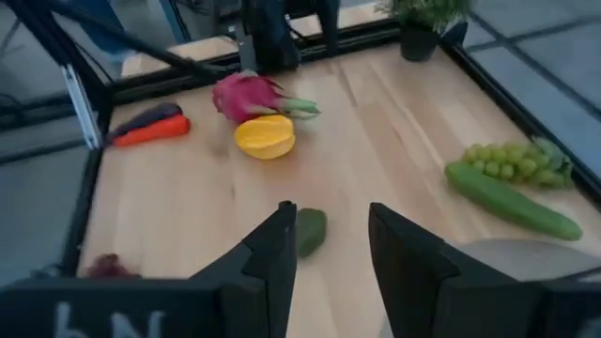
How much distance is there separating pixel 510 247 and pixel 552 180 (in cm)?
12.0

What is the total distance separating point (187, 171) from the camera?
51.6cm

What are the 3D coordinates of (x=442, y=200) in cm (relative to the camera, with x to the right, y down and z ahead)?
(20.6, 4.5, 43.5)

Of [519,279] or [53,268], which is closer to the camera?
[519,279]

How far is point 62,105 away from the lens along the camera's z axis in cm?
62.9

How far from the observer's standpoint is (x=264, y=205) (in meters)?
0.46

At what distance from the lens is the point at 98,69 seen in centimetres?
64.3

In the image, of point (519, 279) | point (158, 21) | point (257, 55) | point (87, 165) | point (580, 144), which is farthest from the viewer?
point (158, 21)

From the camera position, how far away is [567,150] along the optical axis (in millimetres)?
449

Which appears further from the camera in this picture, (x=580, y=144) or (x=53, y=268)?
(x=580, y=144)

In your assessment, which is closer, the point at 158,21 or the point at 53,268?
the point at 53,268

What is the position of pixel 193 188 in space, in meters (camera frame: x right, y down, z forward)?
(-0.170, 0.031, 0.494)

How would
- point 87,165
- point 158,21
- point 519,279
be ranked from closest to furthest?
point 519,279, point 87,165, point 158,21

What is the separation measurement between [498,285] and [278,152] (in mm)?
445

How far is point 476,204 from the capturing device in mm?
425

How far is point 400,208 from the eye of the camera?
435 mm

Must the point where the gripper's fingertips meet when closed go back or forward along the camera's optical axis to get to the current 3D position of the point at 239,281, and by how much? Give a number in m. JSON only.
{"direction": "back", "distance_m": 0.052}

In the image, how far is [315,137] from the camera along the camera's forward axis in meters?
0.53

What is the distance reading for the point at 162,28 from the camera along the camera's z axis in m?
2.32

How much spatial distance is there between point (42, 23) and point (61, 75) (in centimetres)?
20.7

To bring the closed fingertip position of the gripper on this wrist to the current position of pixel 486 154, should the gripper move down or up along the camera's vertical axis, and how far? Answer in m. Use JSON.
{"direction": "up", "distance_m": 0.039}

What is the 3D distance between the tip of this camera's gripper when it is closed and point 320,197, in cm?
35.2

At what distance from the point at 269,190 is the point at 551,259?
0.38m

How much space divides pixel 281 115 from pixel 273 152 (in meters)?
0.06

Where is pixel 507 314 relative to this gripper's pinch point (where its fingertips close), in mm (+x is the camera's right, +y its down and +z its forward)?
(19, 2, -66)

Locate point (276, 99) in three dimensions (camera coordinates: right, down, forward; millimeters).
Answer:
(-37, -116, 515)

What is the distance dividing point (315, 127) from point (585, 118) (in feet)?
5.50
